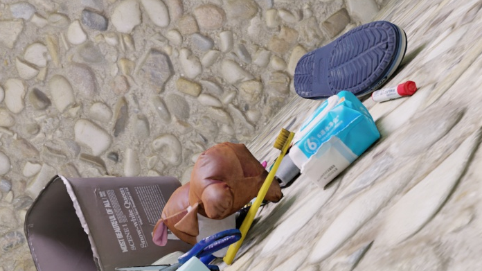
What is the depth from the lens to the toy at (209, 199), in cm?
83.9
